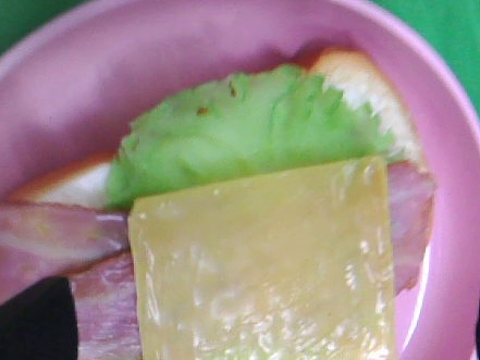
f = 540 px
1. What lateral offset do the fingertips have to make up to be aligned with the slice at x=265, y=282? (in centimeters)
0.3 centimeters to the left
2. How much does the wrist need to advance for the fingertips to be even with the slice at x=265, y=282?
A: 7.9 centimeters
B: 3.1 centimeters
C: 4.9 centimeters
C: 4.9 centimeters
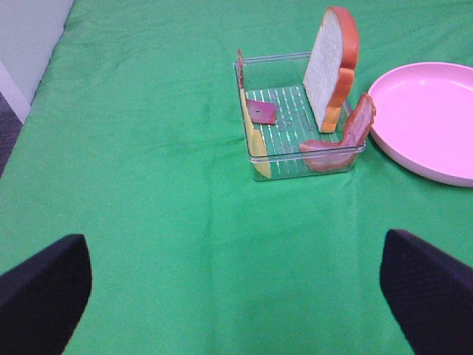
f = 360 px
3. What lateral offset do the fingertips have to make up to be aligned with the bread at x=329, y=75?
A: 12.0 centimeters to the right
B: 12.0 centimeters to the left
A: 12.0 centimeters to the right
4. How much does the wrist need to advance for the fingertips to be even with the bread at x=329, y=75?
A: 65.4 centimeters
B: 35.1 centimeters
B: 35.1 centimeters
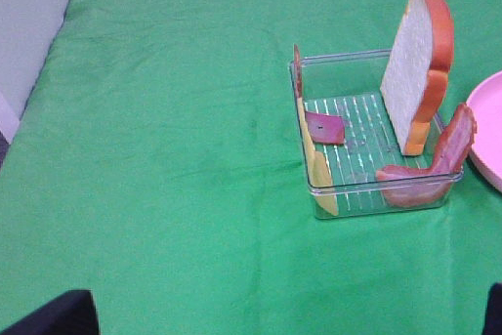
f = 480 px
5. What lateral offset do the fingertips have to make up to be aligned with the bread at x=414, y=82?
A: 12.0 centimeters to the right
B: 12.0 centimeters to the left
A: 12.0 centimeters to the right
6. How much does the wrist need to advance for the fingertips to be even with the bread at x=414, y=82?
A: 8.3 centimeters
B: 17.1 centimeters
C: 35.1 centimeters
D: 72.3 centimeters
C: 35.1 centimeters
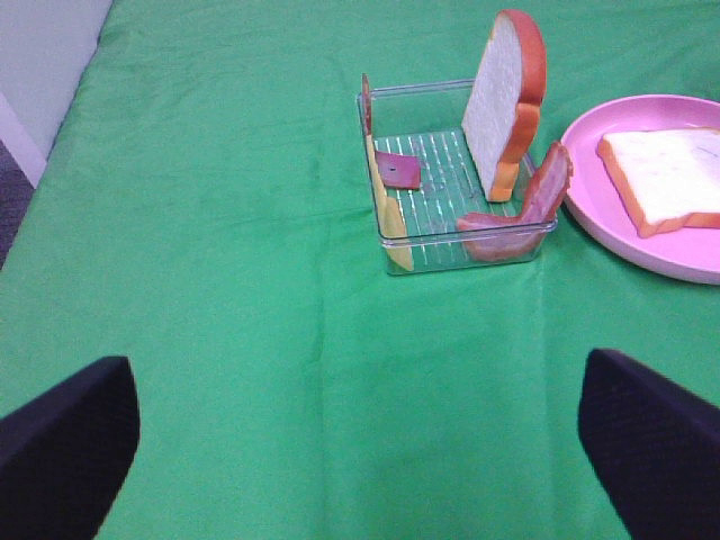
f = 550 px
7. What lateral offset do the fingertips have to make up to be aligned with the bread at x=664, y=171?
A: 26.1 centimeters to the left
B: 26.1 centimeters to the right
B: 26.1 centimeters to the right
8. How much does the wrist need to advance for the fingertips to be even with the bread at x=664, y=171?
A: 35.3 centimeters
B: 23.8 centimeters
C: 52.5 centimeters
A: 35.3 centimeters
